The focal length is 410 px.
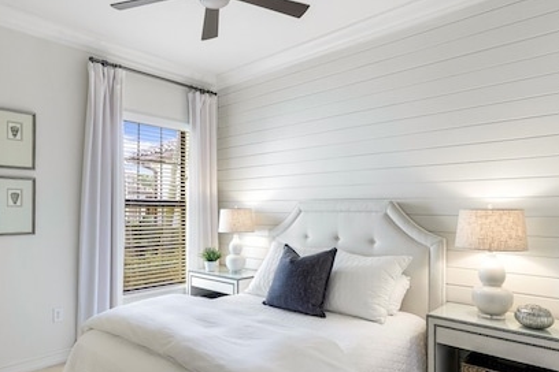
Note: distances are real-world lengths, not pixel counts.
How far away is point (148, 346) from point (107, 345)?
1.18 feet

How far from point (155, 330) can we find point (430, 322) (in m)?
1.65

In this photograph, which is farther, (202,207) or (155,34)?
(202,207)

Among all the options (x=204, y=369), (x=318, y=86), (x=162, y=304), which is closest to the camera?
(x=204, y=369)

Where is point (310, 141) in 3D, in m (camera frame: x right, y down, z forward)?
(0.26, -0.40, 3.83)

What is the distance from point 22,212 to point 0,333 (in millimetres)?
934

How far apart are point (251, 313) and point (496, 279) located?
4.89ft

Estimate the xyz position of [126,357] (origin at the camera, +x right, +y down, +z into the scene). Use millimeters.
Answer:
(-786, 884, 2001)

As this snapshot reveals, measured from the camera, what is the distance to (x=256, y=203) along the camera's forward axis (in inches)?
167

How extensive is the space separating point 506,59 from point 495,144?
1.77 ft

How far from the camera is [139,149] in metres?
4.02

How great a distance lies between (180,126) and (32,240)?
1861mm

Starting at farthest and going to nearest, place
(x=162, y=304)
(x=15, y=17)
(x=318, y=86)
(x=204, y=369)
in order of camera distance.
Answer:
(x=318, y=86) → (x=15, y=17) → (x=162, y=304) → (x=204, y=369)

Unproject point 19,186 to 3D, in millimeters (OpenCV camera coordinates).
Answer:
(-2028, 6, 3040)

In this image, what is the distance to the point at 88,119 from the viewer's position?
3.45 metres

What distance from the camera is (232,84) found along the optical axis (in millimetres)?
4556

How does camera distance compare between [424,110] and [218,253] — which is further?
[218,253]

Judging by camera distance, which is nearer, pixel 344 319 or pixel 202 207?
pixel 344 319

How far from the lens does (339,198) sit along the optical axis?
358 cm

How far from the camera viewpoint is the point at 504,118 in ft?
9.31

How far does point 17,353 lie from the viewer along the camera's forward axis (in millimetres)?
2975

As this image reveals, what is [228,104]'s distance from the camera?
460 centimetres

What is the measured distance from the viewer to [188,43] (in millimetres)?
3723
